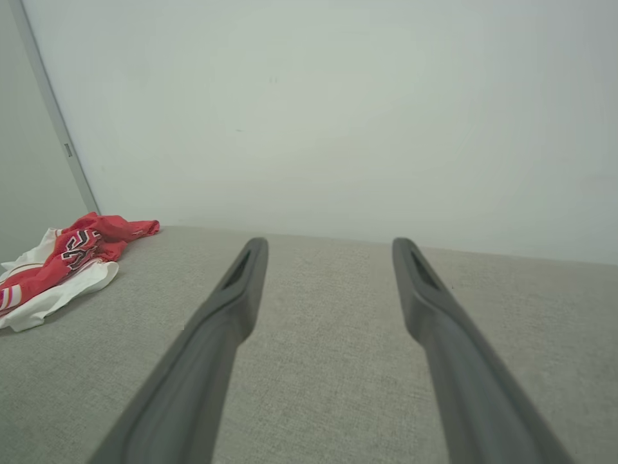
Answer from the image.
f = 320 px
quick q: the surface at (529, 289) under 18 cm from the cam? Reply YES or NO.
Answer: NO
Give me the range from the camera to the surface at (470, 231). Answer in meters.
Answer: 0.571 m
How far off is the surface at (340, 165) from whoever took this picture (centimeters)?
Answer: 62.8 cm
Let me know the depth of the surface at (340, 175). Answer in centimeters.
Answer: 63.6 cm
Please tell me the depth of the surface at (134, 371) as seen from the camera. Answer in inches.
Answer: 11.5 in
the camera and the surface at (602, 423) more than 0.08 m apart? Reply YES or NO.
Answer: YES
